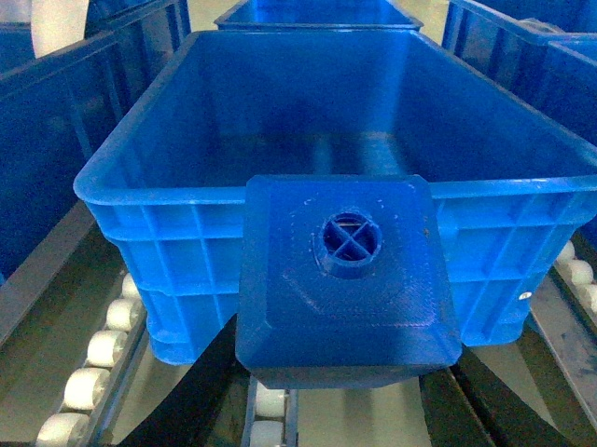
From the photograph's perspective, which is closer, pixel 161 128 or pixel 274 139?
pixel 161 128

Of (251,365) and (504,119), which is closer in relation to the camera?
(251,365)

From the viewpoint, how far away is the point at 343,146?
1.926 ft

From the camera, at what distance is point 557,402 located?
27.5 cm

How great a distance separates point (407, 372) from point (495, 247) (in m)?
0.19

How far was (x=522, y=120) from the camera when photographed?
295 mm

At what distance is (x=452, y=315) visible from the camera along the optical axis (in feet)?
0.22

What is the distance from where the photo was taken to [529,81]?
54.0cm

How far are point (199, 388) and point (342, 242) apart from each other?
0.04m

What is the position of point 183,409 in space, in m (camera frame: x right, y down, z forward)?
(-0.020, 0.030, 0.063)

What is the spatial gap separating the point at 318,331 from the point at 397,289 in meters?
0.02

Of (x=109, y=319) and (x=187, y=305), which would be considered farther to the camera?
(x=109, y=319)

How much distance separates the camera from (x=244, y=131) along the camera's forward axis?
600mm

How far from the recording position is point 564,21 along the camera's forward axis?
864 millimetres

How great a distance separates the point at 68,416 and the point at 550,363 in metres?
0.36

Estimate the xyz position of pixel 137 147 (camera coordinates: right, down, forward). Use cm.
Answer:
(-11.9, -5.9, 26.7)

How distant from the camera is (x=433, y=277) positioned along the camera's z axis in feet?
0.23
